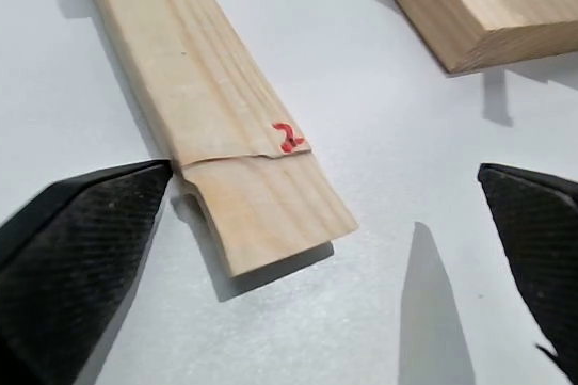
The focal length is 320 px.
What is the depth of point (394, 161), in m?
0.133
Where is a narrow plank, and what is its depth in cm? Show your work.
Pixel: (213, 110)
Endpoints: (139, 101), (243, 44)
Size in pixels = sqrt((243 - 139)^2 + (101 - 44)^2) = 119 px
True size ≈ 4.3 cm
Depth = focal length * true size / size in pixels = 320 * 4.3 / 119 = 11.6 cm
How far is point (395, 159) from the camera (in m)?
0.133
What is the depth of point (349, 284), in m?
0.104
